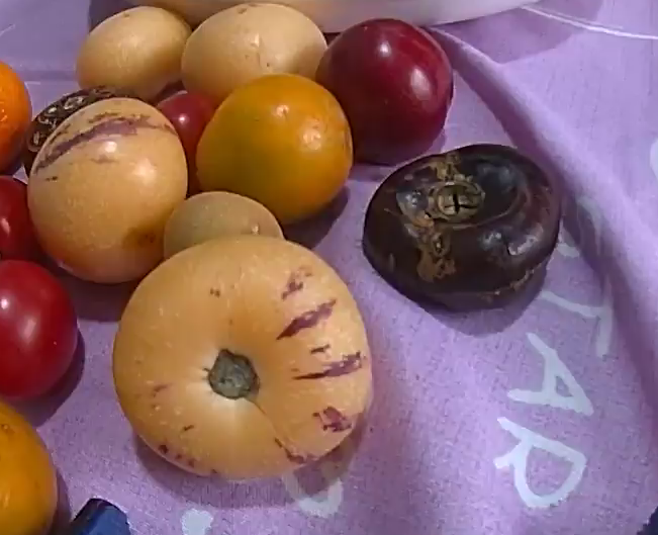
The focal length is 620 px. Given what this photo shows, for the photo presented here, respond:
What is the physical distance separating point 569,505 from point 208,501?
72mm

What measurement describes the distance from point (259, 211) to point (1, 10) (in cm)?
30.2

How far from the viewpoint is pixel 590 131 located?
188 millimetres

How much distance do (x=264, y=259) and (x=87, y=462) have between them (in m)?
0.06

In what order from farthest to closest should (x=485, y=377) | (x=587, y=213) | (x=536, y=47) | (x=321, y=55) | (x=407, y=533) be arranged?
(x=536, y=47) → (x=321, y=55) → (x=587, y=213) → (x=485, y=377) → (x=407, y=533)

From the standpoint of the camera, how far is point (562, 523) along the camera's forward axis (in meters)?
0.11

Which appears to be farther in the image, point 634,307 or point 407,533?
point 634,307

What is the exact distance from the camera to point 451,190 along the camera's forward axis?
0.14 metres

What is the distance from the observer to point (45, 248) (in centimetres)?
14.0

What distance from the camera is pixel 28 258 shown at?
149 mm

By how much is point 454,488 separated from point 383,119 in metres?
0.10

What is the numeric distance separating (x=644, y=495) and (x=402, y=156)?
0.362 ft

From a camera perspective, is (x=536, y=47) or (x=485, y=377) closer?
(x=485, y=377)

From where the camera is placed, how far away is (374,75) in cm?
16.2

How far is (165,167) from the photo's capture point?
13.7 cm

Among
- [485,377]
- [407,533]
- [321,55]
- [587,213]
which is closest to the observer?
[407,533]

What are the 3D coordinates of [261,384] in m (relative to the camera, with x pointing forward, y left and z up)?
(0.104, 0.012, -0.020)

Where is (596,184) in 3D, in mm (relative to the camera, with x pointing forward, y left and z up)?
(160, -73, 24)

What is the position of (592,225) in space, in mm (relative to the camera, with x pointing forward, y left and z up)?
(153, -69, 12)

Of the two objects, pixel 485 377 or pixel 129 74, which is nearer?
pixel 485 377

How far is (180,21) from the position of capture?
209 mm

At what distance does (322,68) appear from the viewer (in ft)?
0.56

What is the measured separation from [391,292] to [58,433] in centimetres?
8.4
